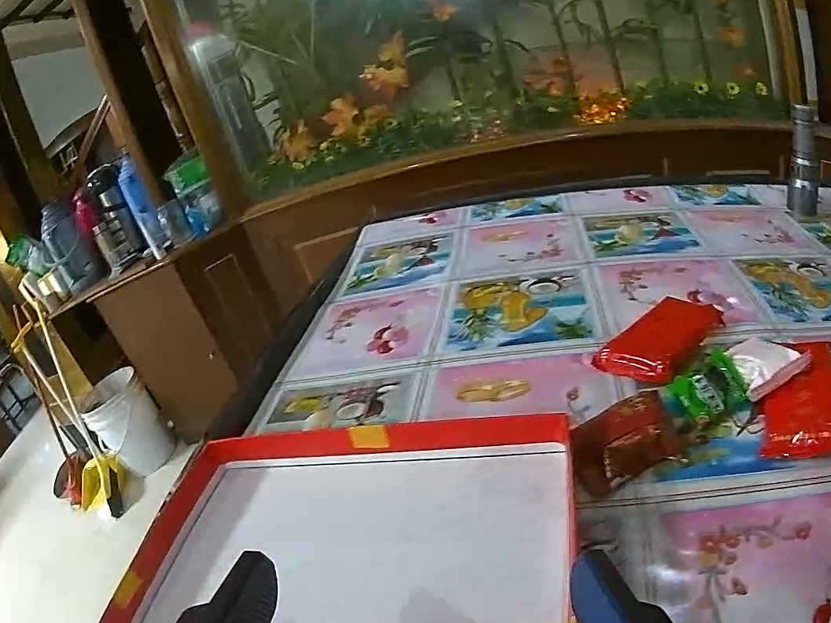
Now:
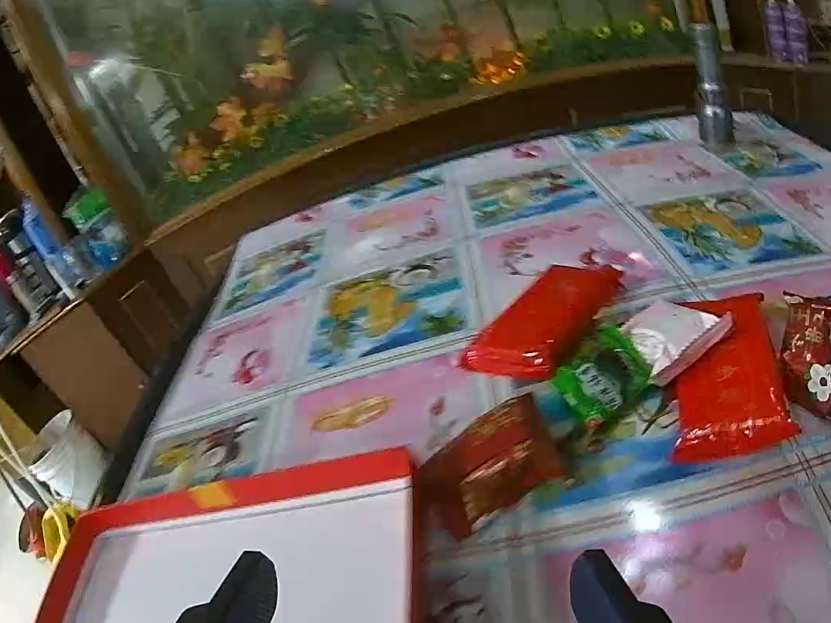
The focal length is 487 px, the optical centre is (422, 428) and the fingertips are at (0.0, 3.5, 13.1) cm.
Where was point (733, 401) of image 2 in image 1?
[807, 419]
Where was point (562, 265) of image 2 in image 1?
[675, 298]
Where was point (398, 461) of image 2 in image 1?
[558, 425]
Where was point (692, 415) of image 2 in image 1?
[775, 426]
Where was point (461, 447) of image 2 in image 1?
[604, 422]
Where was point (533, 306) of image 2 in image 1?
[654, 326]
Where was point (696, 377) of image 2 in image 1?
[780, 398]
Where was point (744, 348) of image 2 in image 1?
[817, 380]
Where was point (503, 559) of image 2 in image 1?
[632, 512]
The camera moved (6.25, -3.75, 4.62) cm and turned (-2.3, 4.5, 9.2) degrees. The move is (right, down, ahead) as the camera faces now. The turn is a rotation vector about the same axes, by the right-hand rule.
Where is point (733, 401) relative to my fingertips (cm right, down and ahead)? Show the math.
In image 1: (807, 419)
Lens distortion: too large to triangulate
Depth by eye ≈ 18.7 cm
Right of the camera ≈ 14.1 cm
Down from the camera ≈ -1.2 cm
From the fingertips = (right, down, depth) - fingertips = (14.1, -1.2, 18.7) - (0.0, 3.5, 13.1) = (14.1, -4.7, 5.6) cm
Between the fingers? no
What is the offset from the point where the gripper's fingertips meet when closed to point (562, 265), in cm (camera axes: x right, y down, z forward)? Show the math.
In image 1: (675, 298)
Lens distortion: too large to triangulate
Depth by eye ≈ 30.5 cm
Right of the camera ≈ 9.4 cm
Down from the camera ≈ -11.0 cm
From the fingertips = (right, down, depth) - fingertips = (9.4, -11.0, 30.5) - (0.0, 3.5, 13.1) = (9.4, -14.5, 17.4) cm
Between the fingers? no
